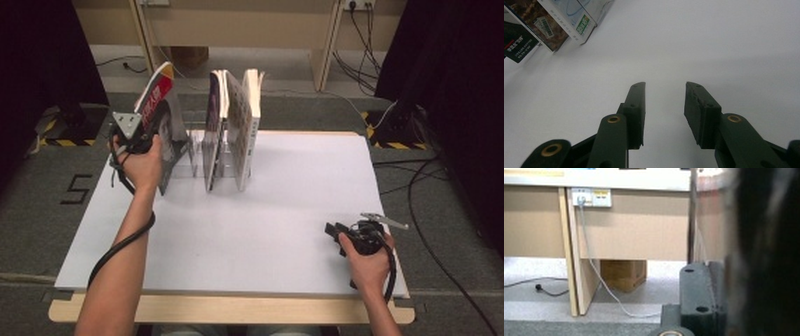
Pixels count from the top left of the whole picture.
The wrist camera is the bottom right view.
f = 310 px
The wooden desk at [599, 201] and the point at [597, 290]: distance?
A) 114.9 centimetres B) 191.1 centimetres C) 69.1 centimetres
C
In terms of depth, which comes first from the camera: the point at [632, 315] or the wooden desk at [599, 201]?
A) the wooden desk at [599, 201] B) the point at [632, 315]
A
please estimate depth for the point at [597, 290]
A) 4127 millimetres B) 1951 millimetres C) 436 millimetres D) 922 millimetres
B
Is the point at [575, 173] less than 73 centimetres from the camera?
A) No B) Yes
A
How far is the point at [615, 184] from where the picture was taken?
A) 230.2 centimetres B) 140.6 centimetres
B
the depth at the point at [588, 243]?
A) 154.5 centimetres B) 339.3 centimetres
A
